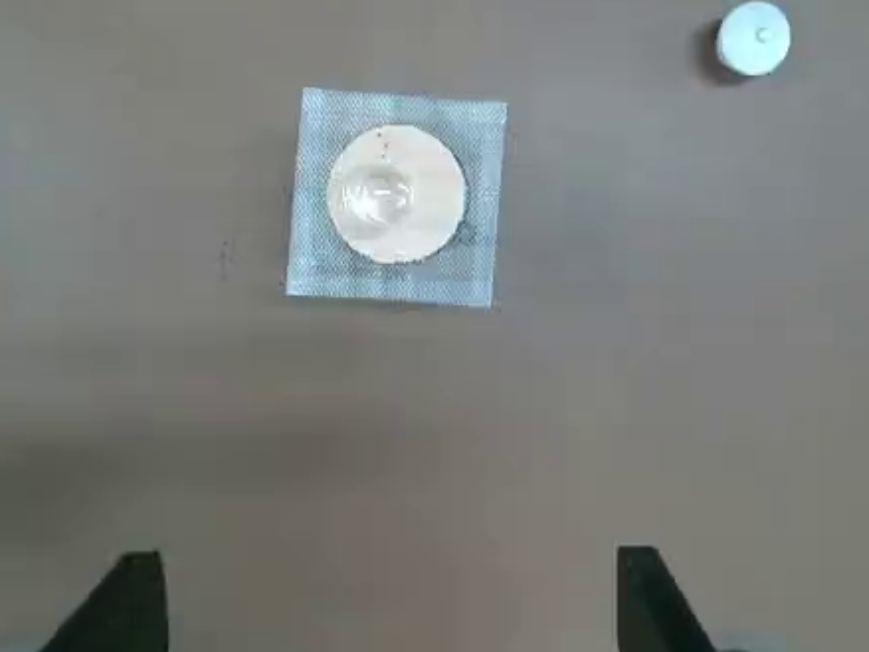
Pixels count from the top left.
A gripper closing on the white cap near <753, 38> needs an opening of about 5.4 centimeters.
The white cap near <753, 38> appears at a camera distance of 54.6 centimeters.
